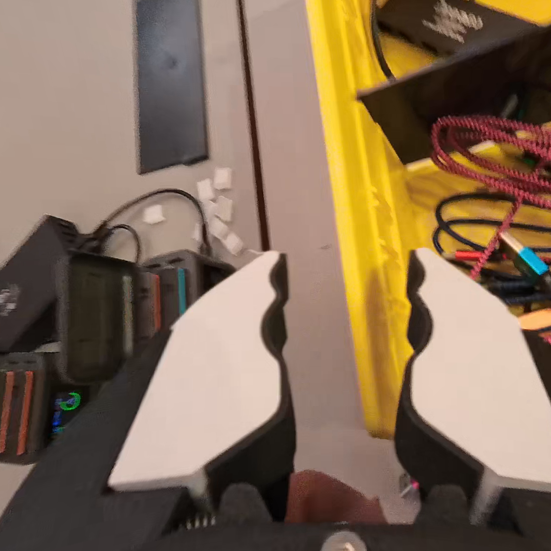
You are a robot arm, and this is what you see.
- When you look at this photo, can you tell me which of the two, the surface at x=407, y=84 or the surface at x=119, y=96, is positioned farther away from the camera that took it?
- The surface at x=119, y=96
- what is distance of the surface at x=471, y=506 to the camera
Report lengths in centimeters.
- Roughly 5.8 cm
- Is the surface at x=381, y=455 nearer than 30 cm to the camera or not?
- Yes
- Can you tell how far the surface at x=303, y=461 is from the camera, in centimeters?
- Roughly 23.4 cm
- Depth to the surface at x=199, y=201, please. Report lengths in centimeters.
- Roughly 32.6 cm
- What distance separates the surface at x=244, y=385 from the camera, in centimeters?
- Roughly 7.9 cm
- Could you tell me how far apart the surface at x=303, y=461 and the surface at x=119, y=96 really are, in centimeters?
- Roughly 35.6 cm
